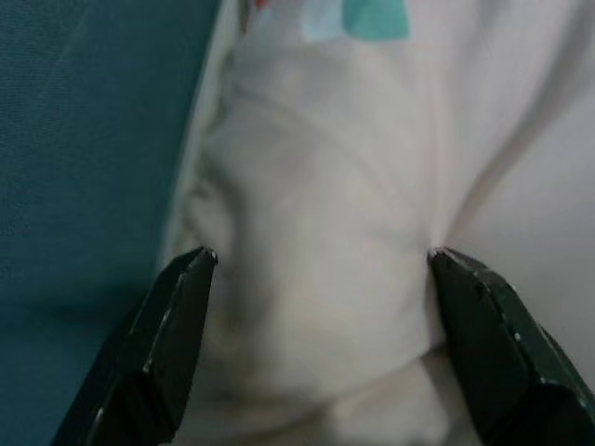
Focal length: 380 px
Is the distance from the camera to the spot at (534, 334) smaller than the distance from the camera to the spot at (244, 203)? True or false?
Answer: true
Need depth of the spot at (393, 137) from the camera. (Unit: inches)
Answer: 3.7 inches
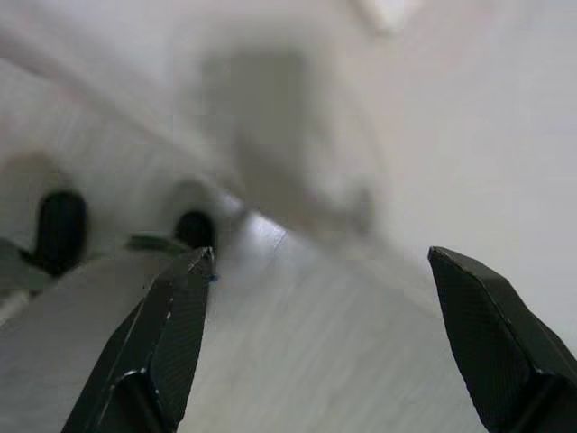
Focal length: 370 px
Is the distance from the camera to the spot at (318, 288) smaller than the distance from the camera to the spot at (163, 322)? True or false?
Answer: false
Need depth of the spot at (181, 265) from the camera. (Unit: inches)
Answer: 3.8 inches
